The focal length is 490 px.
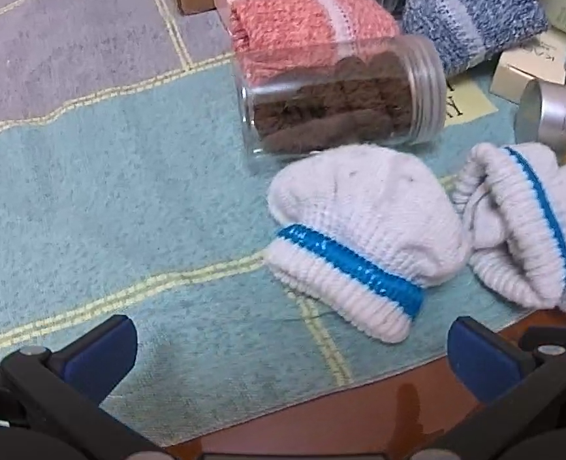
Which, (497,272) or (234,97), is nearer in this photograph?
(497,272)

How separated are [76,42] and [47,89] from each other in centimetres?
4.5

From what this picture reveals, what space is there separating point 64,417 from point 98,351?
1.89 inches

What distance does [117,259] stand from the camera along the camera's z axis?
206mm

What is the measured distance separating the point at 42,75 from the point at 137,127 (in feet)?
0.291

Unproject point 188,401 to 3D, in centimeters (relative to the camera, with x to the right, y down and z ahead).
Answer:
(-3.6, 6.5, 17.5)

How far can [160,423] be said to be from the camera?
0.559ft

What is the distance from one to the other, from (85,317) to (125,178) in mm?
72

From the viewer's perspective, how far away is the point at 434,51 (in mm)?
199

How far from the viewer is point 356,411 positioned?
173mm

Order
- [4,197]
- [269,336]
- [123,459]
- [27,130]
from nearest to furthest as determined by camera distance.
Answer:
[123,459], [269,336], [4,197], [27,130]

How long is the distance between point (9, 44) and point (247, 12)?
0.604ft

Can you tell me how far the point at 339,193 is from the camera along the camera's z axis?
179 millimetres

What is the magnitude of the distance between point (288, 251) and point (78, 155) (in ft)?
0.434

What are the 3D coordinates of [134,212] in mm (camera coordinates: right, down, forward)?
(-69, -8, 219)

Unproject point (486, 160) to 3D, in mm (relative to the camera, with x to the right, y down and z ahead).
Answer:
(79, -26, 177)

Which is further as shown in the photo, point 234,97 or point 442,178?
point 234,97

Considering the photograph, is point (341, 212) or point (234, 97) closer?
point (341, 212)

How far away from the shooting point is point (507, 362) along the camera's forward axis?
0.103 metres

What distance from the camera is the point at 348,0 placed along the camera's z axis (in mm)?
249

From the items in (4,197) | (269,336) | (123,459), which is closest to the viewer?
(123,459)

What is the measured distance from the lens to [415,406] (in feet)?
0.572

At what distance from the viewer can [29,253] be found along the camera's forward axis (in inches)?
8.16
